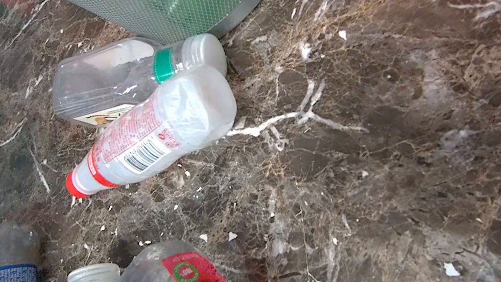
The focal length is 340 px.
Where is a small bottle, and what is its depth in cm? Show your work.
Location: (187, 114)
Edge pixels: (132, 109), (165, 168)
Span in pixels = sqrt((165 - 132)^2 + (168 - 109)^2) = 68 px
Physical span ≈ 5.0 cm
Distance = focal length * physical span / span in pixels = 340 * 5.0 / 68 = 25.0 cm
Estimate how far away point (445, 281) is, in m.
0.19
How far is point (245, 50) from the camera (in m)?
0.30
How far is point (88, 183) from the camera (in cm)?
31.7
